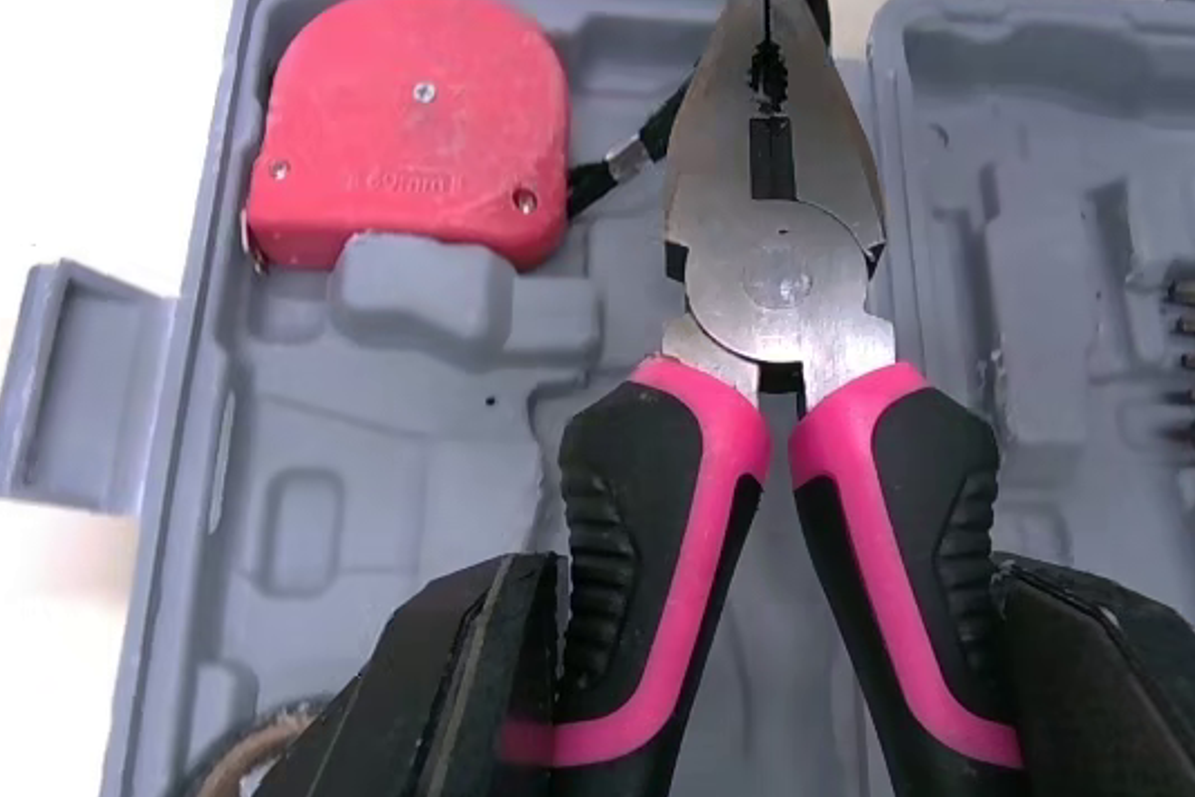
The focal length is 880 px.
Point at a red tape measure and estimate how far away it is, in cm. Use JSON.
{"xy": [401, 128], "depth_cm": 16.2}
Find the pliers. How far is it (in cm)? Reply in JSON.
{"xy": [773, 296], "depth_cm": 10.2}
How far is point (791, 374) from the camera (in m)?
0.10
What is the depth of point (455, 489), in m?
0.15
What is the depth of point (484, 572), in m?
0.09
